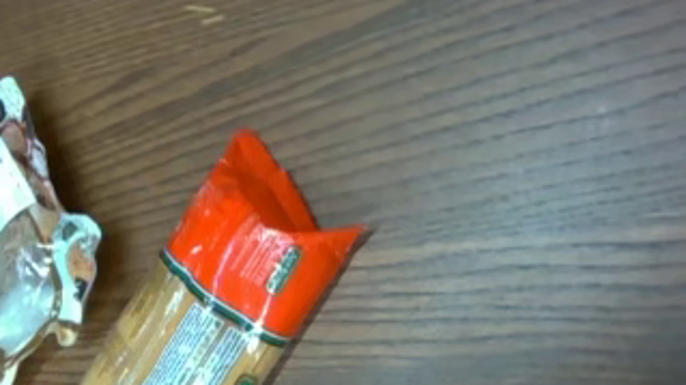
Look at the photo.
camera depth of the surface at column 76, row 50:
16.1 inches.
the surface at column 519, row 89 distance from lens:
13.1 inches.
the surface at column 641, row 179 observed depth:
12.3 inches.
